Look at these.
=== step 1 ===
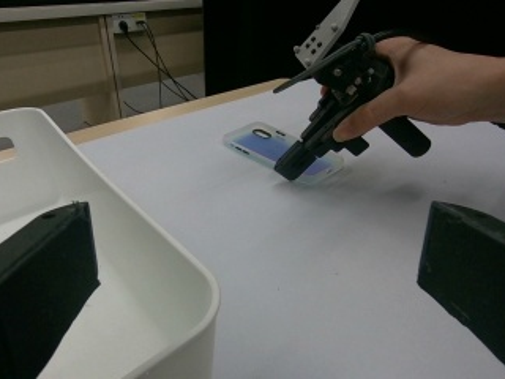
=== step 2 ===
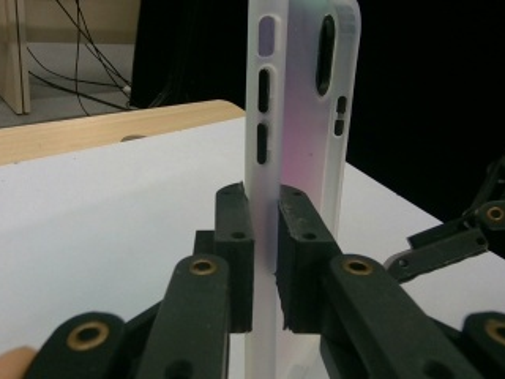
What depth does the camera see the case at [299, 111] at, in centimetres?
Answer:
13.1
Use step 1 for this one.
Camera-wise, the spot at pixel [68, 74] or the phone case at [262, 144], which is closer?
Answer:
phone case at [262, 144]
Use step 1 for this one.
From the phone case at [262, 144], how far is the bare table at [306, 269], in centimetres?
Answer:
22.0
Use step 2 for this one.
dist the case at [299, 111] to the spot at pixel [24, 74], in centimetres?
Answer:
161.7
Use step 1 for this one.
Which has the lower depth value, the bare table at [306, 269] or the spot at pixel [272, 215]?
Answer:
bare table at [306, 269]
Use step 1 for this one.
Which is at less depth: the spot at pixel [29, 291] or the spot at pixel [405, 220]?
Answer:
spot at pixel [29, 291]
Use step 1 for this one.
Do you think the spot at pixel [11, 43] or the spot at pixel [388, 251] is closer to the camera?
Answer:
spot at pixel [388, 251]
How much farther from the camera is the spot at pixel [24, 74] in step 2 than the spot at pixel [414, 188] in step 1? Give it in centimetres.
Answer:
96.2
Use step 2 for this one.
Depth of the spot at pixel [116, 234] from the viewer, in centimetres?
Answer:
27.9
